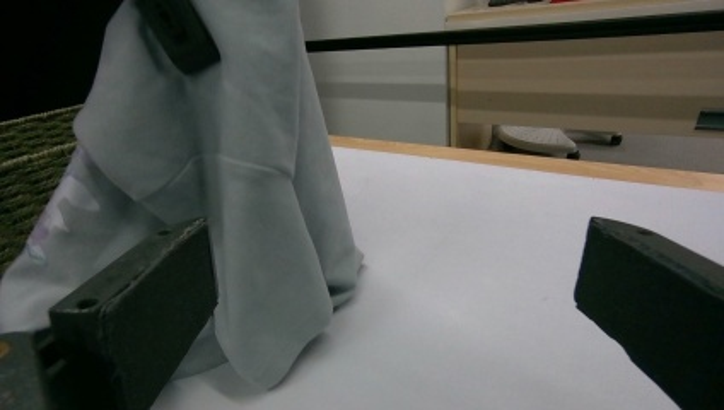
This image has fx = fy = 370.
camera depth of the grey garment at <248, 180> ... 19.9 centimetres
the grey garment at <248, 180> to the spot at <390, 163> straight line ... 33.9 centimetres
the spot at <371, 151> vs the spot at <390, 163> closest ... the spot at <390, 163>
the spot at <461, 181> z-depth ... 44.5 centimetres
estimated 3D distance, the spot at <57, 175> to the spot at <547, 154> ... 189.6 centimetres
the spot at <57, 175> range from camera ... 34.4 centimetres
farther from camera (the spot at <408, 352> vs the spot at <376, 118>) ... the spot at <376, 118>
